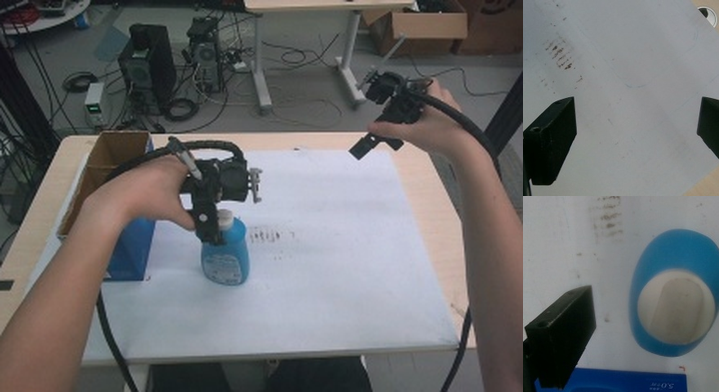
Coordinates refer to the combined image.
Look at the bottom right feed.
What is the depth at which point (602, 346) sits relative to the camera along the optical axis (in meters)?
0.32

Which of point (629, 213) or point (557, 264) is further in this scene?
point (557, 264)

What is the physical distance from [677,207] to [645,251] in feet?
0.23

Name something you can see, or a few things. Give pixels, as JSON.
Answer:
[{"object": "cap", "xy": [676, 312]}]

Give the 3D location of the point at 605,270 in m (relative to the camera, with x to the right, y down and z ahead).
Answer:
(-0.020, -0.033, 0.284)

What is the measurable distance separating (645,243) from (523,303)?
0.21m

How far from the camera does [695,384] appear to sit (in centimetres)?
29.1

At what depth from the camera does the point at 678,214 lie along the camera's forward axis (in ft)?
0.78

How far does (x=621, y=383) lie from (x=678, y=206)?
261 mm

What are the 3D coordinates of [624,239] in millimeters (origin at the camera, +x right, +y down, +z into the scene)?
(6, -73, 265)

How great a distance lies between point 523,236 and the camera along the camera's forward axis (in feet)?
1.00

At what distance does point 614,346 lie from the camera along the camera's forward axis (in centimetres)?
31.1

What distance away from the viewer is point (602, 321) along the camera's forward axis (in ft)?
1.00

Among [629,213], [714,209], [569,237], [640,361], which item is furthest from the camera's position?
[640,361]

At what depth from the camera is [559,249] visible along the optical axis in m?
0.29

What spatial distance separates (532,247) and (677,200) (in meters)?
0.21

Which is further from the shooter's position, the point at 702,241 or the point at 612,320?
the point at 612,320

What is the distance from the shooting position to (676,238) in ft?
0.79
